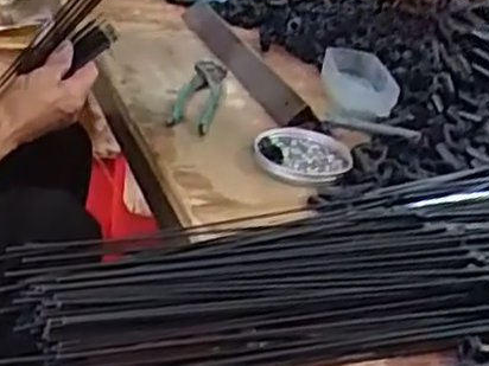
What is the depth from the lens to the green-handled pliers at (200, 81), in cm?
88.5
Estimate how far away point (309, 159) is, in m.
0.782
